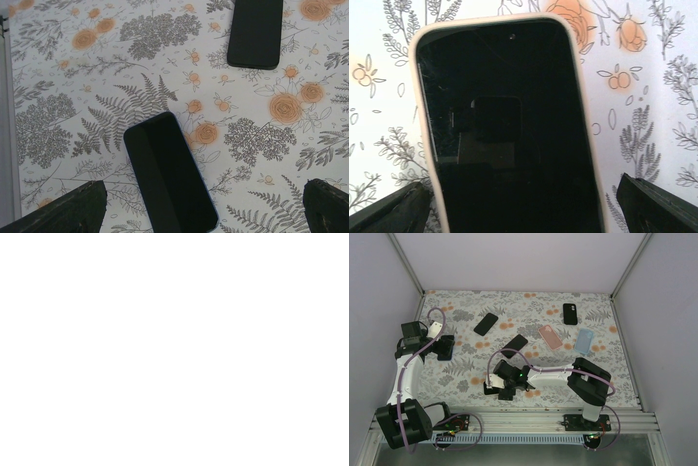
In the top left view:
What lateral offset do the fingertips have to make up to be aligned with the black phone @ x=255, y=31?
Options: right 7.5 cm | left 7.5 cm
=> right 7.5 cm
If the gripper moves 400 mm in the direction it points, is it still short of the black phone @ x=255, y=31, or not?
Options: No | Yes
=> No
